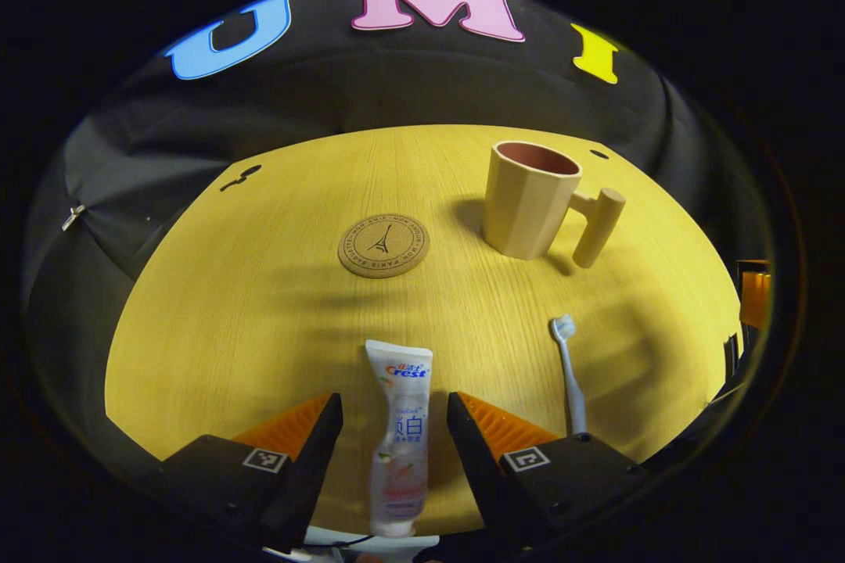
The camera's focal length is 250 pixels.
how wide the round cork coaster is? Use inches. About 3.4 inches.
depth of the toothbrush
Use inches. About 5.9 inches.
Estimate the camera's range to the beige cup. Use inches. About 5.2 inches.
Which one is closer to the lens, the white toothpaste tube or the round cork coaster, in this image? The white toothpaste tube.
